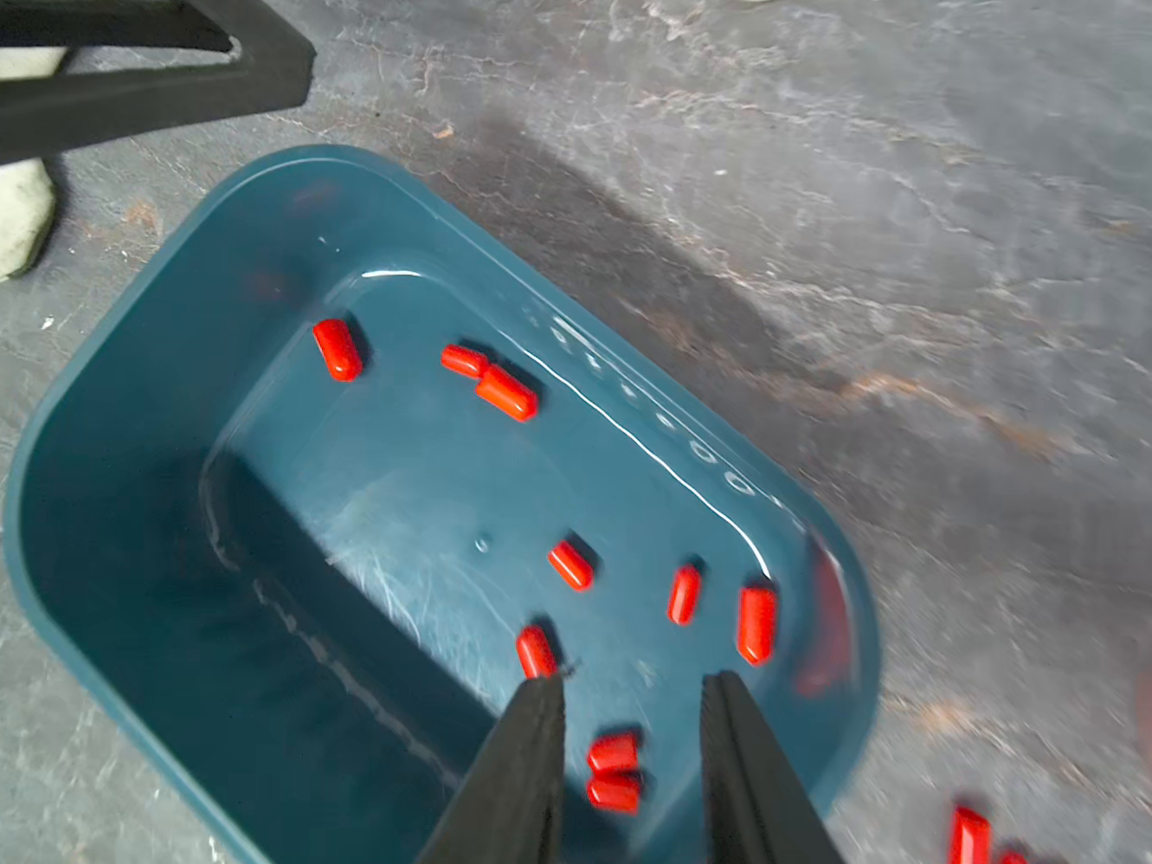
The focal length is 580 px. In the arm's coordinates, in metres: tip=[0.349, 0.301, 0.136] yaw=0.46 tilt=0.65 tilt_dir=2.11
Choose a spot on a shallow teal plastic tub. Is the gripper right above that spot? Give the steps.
Shallow teal plastic tub: pixel (276, 541)
Spot straight below the gripper: (652, 601)
Offset right in the image ~ -0.149 m
Offset up in the image ~ 0.018 m
Image right, in the arm's axes = (cos(yaw), sin(yaw)) = (cos(0.46), sin(0.46)) = (0.896, 0.444)
Image up, in the arm's axes = (-sin(yaw), cos(yaw)) = (-0.444, 0.896)
Move = offset right * image right + offset up * image up = -0.149 * (0.896, 0.444) + 0.018 * (-0.444, 0.896) = (-0.141, -0.050) m
Goal = tip + move = (0.349, 0.301) + (-0.141, -0.050) = (0.208, 0.251) m
Distance to move = sqrt((-0.141)**2 + (-0.050)**2) = 0.150 m
Lined up (within 0.02 m)? 0.150 >= 0.02, so no
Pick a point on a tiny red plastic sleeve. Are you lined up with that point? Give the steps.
Tiny red plastic sleeve: pixel (334, 338)
Spot straight below the gripper: (652, 601)
Offset right in the image ~ -0.126 m
Offset up in the image ~ 0.092 m
Image right, in the arm's axes = (cos(yaw), sin(yaw)) = (cos(0.46), sin(0.46)) = (0.896, 0.444)
Image up, in the arm's axes = (-sin(yaw), cos(yaw)) = (-0.444, 0.896)
Move = offset right * image right + offset up * image up = -0.126 * (0.896, 0.444) + 0.092 * (-0.444, 0.896) = (-0.154, 0.026) m
Goal = tip + move = (0.349, 0.301) + (-0.154, 0.026) = (0.195, 0.327) m
Distance to move = sqrt((-0.154)**2 + 0.026**2) = 0.156 m
Lined up (within 0.02 m)? 0.156 >= 0.02, so no
